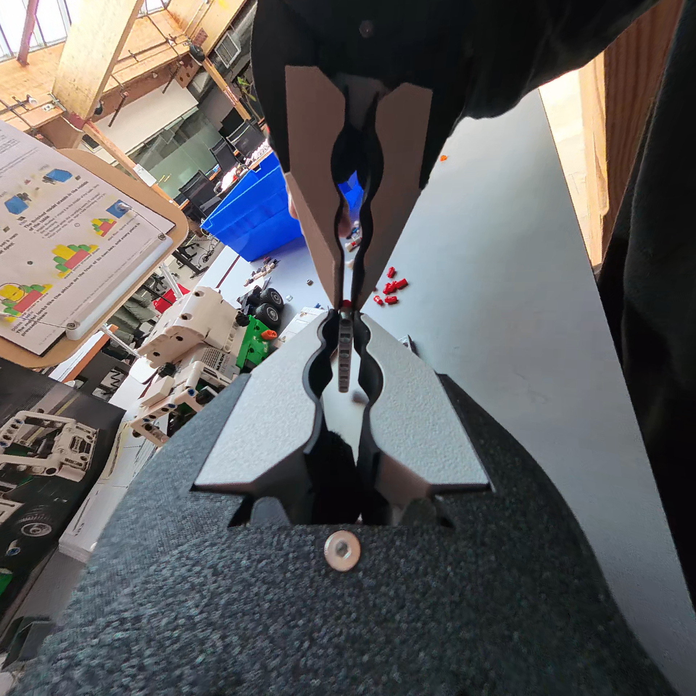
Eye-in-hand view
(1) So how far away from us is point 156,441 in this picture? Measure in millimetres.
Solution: 238 millimetres.
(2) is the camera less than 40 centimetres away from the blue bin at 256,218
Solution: No.
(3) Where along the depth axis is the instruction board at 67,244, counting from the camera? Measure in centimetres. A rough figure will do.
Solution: 45 centimetres.
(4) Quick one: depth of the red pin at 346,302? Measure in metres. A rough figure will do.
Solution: 0.15 metres.
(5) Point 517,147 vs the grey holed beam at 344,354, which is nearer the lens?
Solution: The grey holed beam at 344,354.
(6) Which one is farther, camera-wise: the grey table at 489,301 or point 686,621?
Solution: The grey table at 489,301.
